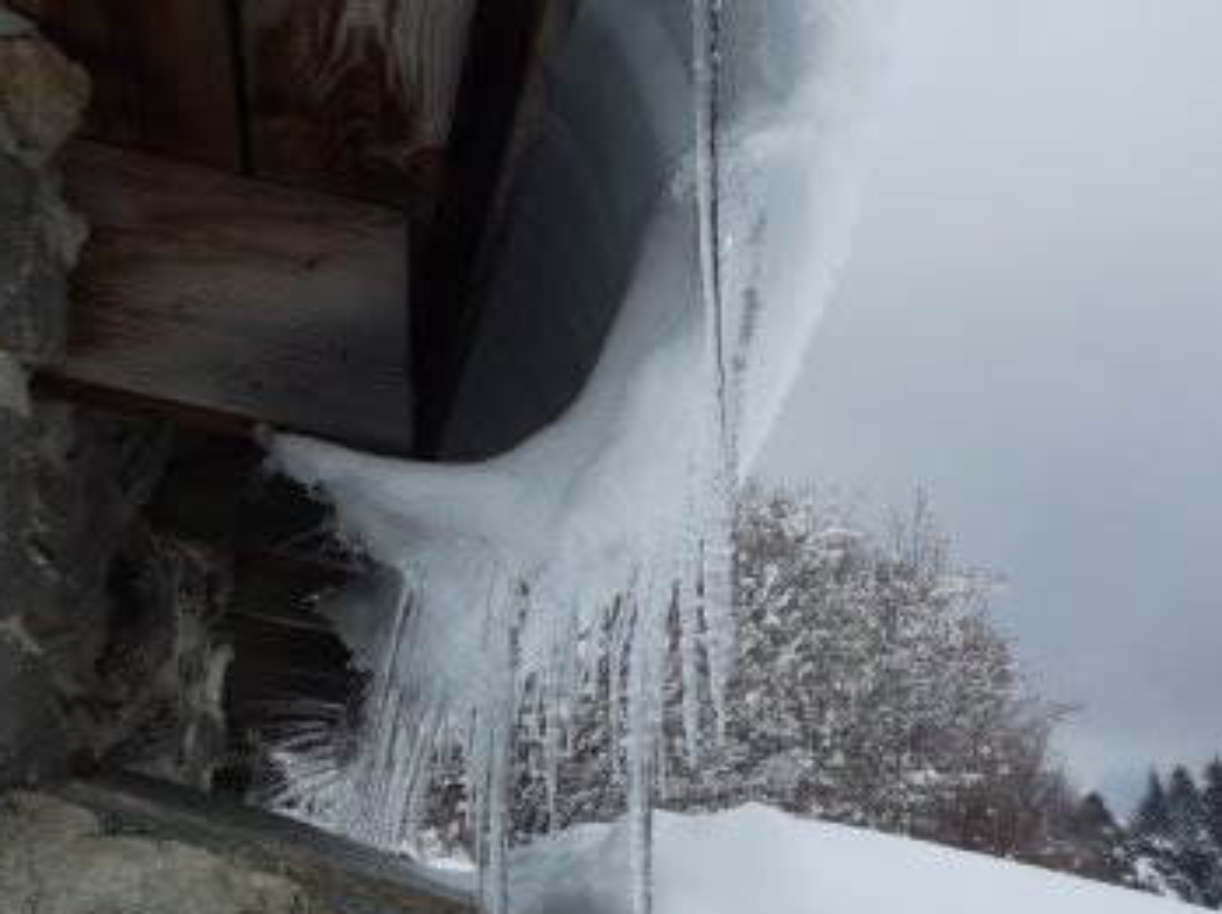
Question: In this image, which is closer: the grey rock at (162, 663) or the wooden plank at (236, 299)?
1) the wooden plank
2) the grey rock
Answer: 1

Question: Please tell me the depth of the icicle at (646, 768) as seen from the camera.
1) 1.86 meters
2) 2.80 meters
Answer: 1

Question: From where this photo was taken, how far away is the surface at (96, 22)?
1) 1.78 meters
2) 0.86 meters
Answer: 1

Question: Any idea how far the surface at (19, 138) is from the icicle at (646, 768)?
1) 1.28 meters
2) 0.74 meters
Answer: 2

